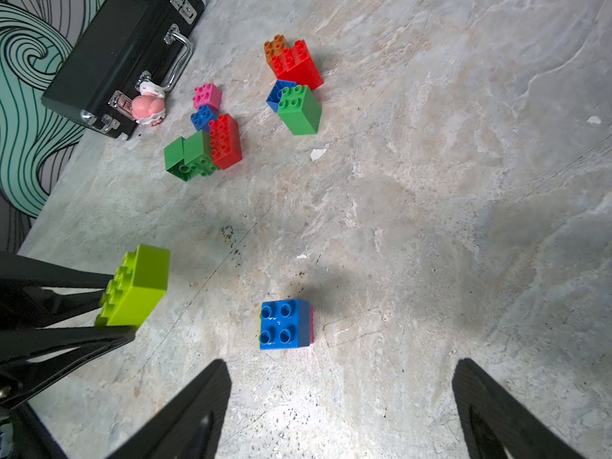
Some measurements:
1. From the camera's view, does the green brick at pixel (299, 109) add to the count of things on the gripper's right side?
No
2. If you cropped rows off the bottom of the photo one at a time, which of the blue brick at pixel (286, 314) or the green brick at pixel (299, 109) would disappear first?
The blue brick
